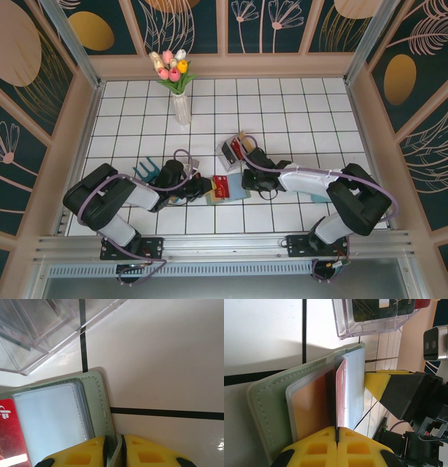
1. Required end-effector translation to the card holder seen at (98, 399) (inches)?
left: 0.4, then up: 1.0, then forward: 0.5
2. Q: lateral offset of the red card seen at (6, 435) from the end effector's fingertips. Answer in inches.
left: 3.3
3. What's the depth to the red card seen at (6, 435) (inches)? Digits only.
4.4
